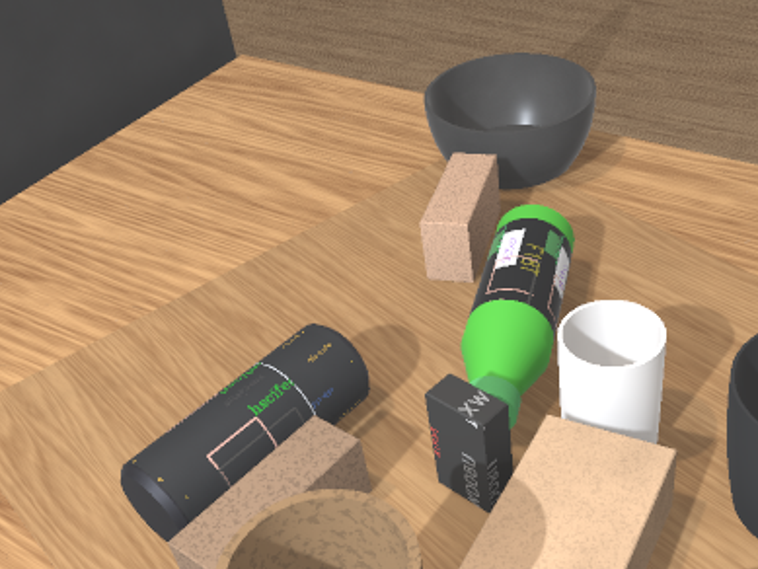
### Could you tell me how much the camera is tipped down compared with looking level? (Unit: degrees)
36

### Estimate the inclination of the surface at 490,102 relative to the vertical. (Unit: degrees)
21

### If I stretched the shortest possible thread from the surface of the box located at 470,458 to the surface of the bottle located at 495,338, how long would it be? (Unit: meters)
0.013

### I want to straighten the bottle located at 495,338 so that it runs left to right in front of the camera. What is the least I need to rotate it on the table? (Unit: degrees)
74

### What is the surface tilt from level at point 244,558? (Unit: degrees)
88

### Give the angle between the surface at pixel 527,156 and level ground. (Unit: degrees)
78

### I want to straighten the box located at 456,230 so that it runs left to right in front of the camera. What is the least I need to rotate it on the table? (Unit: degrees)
72

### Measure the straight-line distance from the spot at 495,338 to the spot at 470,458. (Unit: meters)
0.079

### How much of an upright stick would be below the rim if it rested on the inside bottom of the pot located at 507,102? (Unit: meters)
0.052

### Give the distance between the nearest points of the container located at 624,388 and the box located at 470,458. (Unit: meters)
0.038

